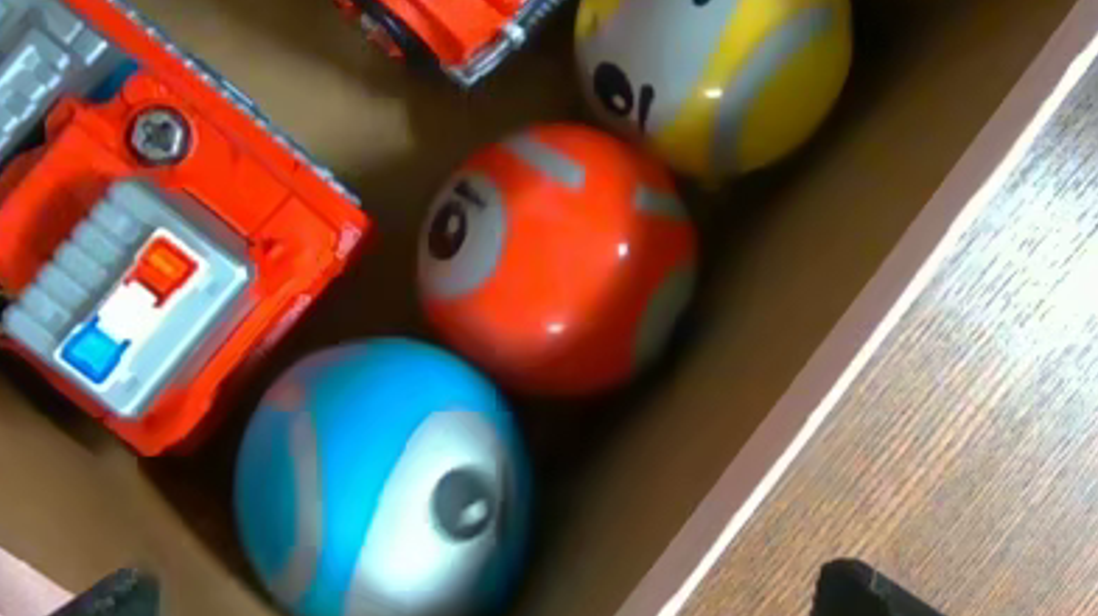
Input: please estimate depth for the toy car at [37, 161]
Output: 15.1 cm
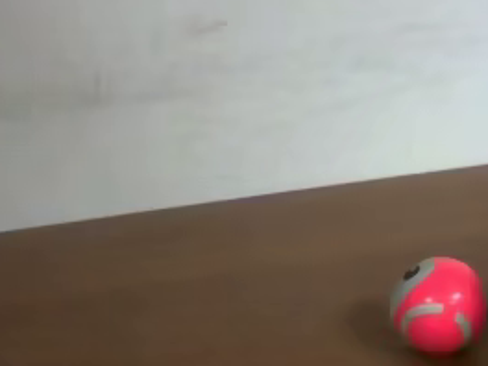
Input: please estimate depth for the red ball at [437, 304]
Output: 34.8 cm
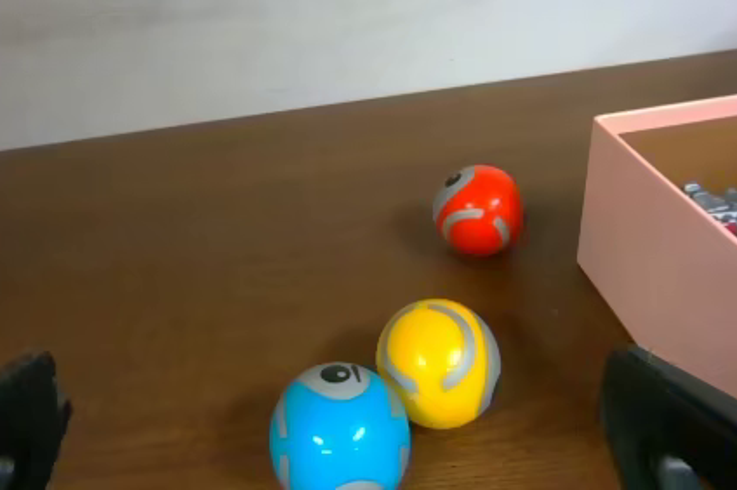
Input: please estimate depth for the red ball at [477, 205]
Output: 34.9 cm
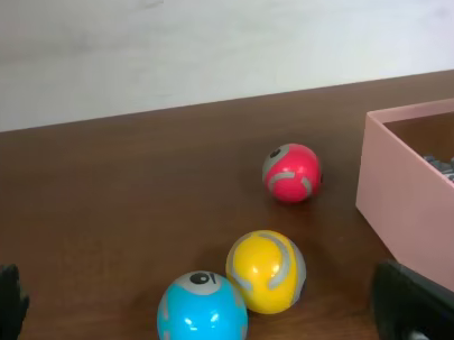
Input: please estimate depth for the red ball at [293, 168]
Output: 34.9 cm
